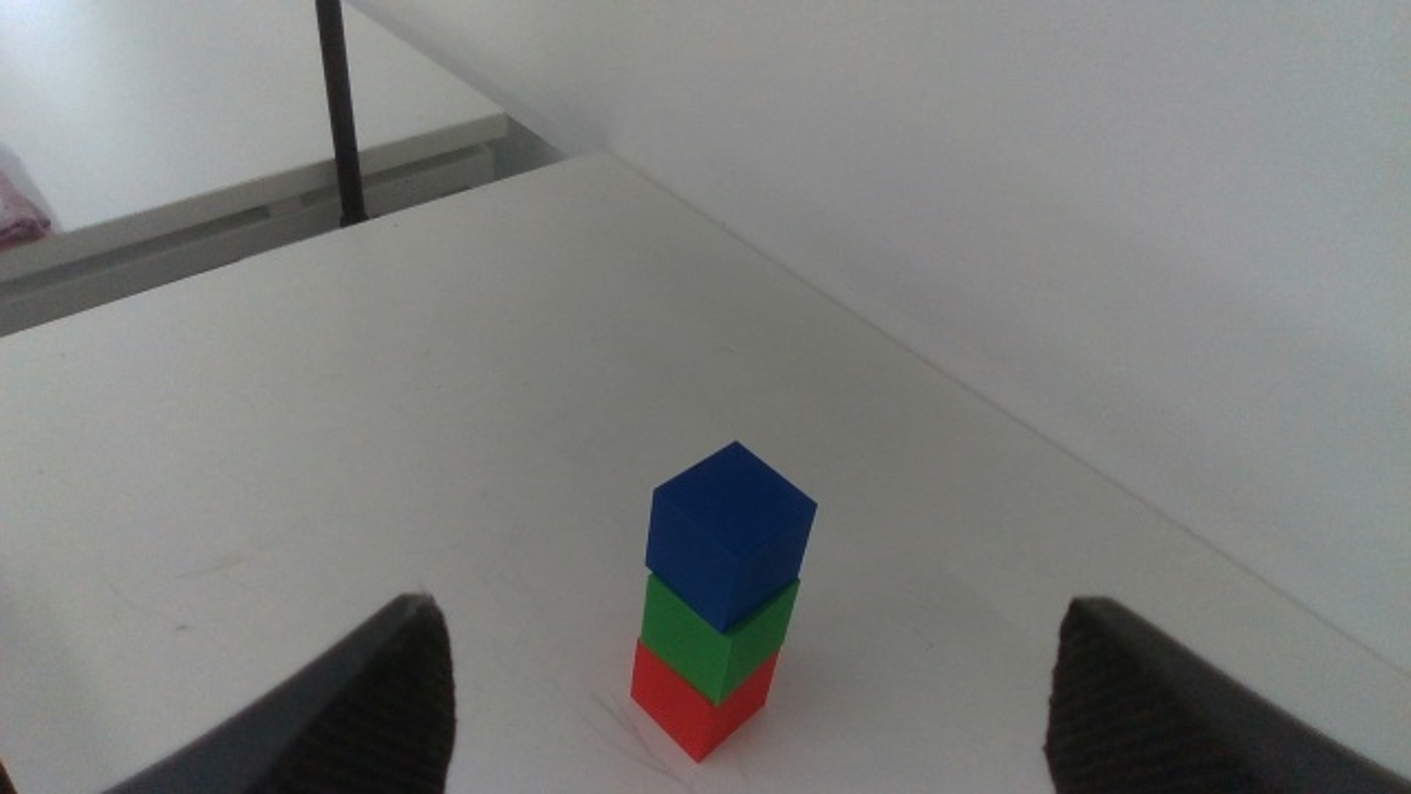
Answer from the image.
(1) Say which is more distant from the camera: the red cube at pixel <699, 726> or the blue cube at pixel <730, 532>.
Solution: The red cube
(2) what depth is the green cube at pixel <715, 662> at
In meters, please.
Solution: 0.443 meters
